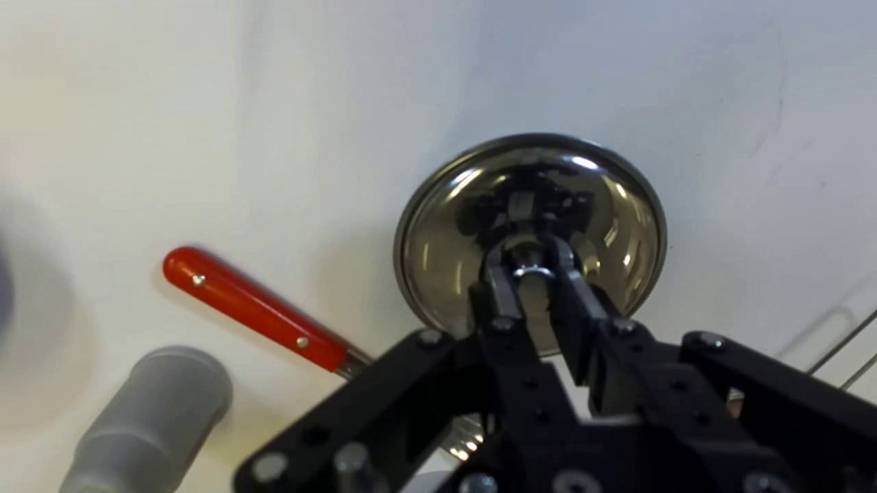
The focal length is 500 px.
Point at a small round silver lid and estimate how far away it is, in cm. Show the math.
Pixel: (531, 175)
Edges: (394, 248), (662, 214)
Apparent span = sqrt((662 - 394)^2 + (248 - 214)^2) = 270 px
Actual span: about 10.5 cm
Depth = focal length * actual span / apparent span = 500 * 10.5 / 270 = 19.4 cm
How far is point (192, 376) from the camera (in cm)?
22.0
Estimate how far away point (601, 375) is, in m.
0.127
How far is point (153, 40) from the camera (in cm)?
19.4
